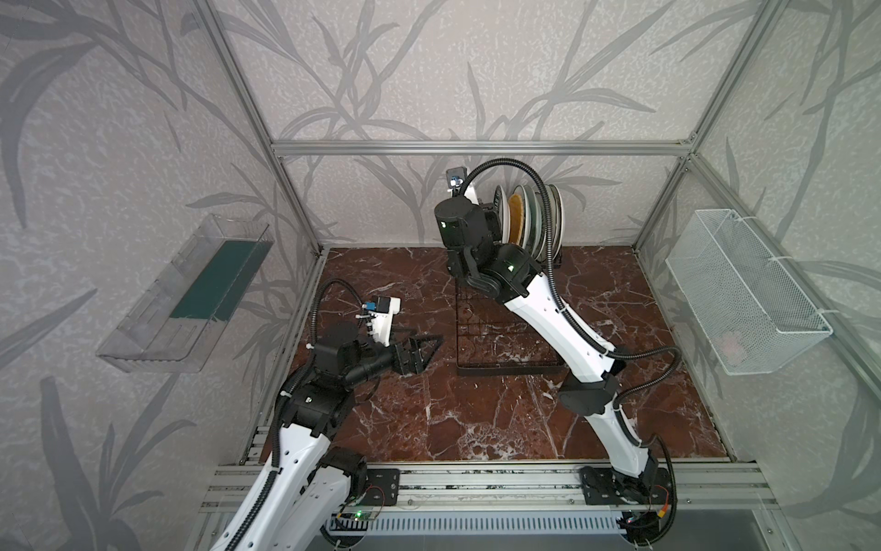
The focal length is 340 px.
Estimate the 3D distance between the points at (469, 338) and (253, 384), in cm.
60.6
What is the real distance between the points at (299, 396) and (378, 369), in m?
0.13
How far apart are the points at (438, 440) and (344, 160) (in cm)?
83.7
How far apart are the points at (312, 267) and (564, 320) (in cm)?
104.5
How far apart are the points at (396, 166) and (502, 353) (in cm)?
64.7
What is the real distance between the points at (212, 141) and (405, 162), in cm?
47.4
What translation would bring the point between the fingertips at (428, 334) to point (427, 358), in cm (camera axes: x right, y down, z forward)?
0.6, 3.4, -7.4
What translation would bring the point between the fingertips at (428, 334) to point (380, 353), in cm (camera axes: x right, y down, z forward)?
-7.9, 2.0, -9.1
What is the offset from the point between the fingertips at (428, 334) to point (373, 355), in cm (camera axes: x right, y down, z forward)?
-8.9, 2.2, -9.7
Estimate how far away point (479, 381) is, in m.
0.92
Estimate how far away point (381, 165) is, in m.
1.04
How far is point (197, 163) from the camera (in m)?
0.74
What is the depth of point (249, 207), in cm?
91.6
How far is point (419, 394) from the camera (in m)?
0.90
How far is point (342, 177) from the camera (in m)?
1.06
